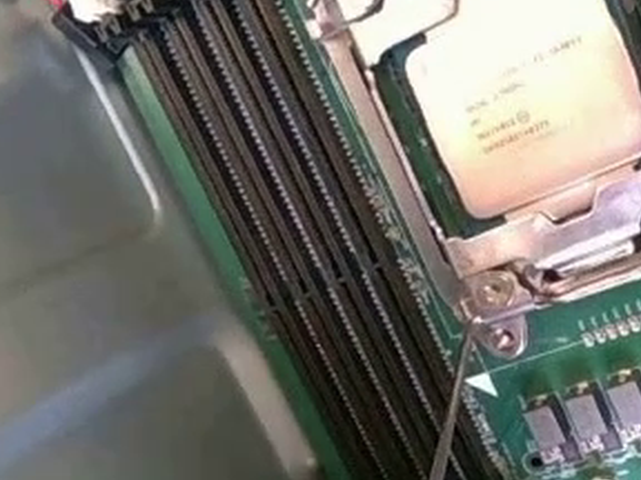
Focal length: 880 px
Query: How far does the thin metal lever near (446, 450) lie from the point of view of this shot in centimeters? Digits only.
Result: 19
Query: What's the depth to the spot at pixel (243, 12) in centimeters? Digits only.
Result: 21
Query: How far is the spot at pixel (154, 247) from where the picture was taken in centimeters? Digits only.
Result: 22
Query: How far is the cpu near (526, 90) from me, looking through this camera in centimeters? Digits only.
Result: 18
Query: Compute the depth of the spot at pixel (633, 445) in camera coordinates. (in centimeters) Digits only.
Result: 19
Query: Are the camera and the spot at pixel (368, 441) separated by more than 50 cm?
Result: No
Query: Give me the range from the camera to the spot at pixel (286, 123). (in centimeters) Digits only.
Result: 21
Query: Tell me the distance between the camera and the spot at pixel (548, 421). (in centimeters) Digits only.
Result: 20
